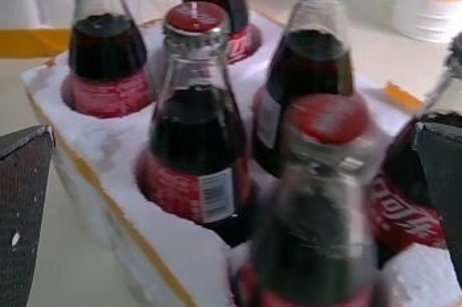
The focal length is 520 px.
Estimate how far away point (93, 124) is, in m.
0.29
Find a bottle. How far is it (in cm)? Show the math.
Pixel: (310, 63)
Edges: (274, 57), (353, 82)
Size in pixels = sqrt((353 - 274)^2 + (82 - 57)^2) = 83 px
True size ≈ 4.3 cm
Distance = focal length * true size / size in pixels = 520 * 4.3 / 83 = 26.9 cm
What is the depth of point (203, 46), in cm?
22.2
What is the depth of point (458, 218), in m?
0.09
